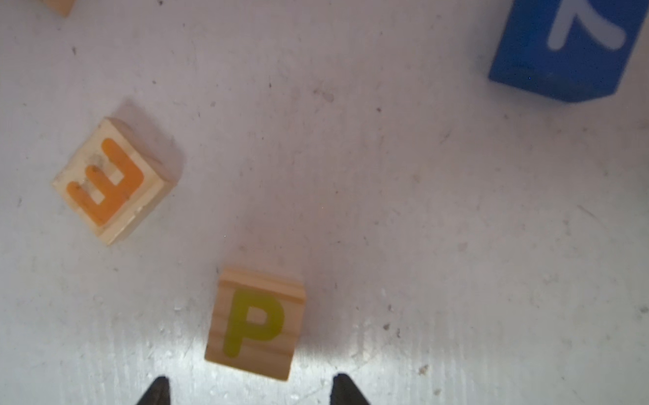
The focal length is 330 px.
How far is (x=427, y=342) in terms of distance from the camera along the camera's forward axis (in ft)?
0.44

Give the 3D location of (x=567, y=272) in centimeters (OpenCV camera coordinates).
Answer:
(8.3, 2.3, 13.6)

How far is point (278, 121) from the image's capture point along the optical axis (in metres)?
0.12

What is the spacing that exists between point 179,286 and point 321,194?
64mm

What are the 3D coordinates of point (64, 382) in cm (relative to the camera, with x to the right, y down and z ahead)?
(-10.7, 7.0, 11.6)

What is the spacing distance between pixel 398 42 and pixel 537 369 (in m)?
0.12

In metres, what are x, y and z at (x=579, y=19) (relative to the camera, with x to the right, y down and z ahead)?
(0.071, -0.049, 0.113)

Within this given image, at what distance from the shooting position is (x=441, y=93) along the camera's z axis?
0.411ft

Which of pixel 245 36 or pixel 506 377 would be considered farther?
pixel 506 377

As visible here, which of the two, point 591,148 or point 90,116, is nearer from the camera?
point 90,116

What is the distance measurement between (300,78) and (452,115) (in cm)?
5.4

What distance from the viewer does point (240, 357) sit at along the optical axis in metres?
0.11

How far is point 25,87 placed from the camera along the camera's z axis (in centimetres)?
10.5

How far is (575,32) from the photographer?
113 mm

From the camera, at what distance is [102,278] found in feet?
0.38

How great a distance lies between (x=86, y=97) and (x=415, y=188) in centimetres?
12.6

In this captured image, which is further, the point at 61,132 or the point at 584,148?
the point at 584,148

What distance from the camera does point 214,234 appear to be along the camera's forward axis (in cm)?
11.9

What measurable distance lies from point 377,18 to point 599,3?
60 millimetres

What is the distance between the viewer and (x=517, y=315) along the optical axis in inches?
5.35

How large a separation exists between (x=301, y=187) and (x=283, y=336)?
49 millimetres
